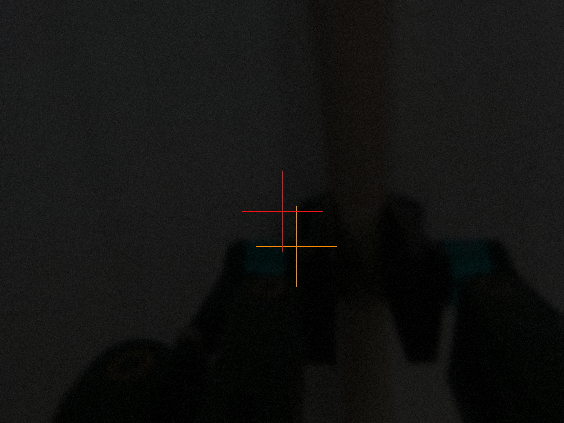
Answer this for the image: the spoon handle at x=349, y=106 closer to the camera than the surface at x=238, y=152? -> yes
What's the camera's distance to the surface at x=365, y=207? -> approx. 8.6 cm
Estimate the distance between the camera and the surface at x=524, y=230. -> approx. 10.4 cm
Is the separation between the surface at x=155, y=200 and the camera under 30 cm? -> yes
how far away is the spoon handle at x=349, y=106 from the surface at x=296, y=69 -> approx. 3.2 cm
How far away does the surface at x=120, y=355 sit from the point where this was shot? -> approx. 5.8 cm
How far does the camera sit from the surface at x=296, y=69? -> approx. 10.7 cm
